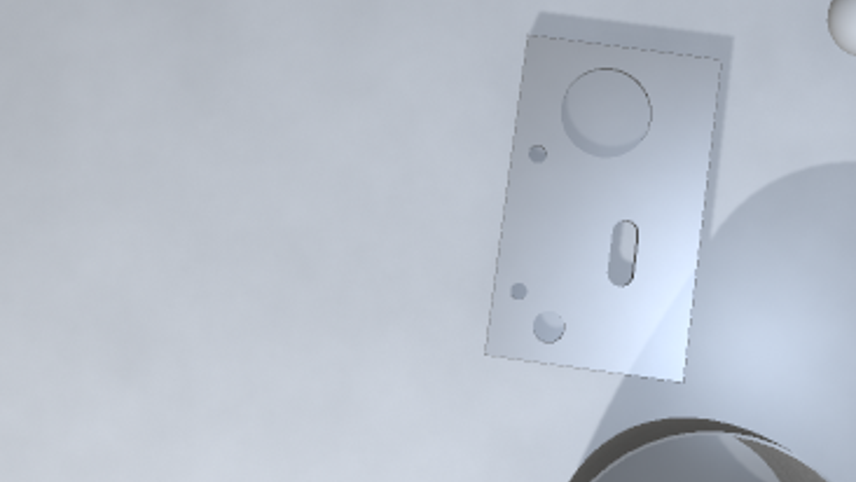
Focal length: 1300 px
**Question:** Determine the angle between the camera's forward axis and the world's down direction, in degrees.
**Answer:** 4°

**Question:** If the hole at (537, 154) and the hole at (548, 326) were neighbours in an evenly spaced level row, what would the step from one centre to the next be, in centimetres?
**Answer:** 8.6 centimeters

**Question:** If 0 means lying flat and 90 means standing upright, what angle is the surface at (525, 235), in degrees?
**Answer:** 0°

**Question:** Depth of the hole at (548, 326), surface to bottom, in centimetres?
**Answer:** 0.9 centimeters

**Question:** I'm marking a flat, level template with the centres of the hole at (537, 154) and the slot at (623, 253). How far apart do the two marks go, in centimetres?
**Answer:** 6.5 centimeters

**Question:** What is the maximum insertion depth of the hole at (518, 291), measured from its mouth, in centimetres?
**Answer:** 0.9 centimeters

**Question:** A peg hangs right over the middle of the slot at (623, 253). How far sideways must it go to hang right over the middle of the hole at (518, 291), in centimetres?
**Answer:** 5.5 centimeters

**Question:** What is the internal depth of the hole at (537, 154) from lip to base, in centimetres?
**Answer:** 0.6 centimeters

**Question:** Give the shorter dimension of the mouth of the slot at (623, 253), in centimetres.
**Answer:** 1.3 centimeters

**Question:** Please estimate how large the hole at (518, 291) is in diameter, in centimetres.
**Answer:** 0.8 centimeters

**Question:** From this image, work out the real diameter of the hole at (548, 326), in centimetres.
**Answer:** 1.6 centimeters

